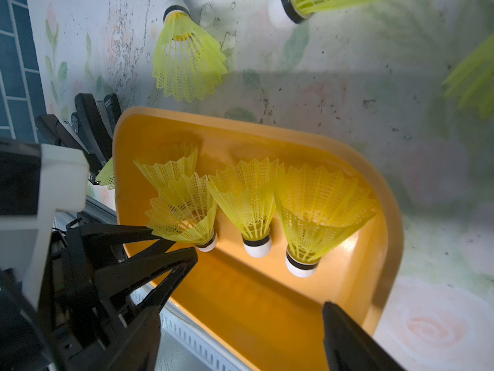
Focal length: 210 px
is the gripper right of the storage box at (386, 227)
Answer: No.
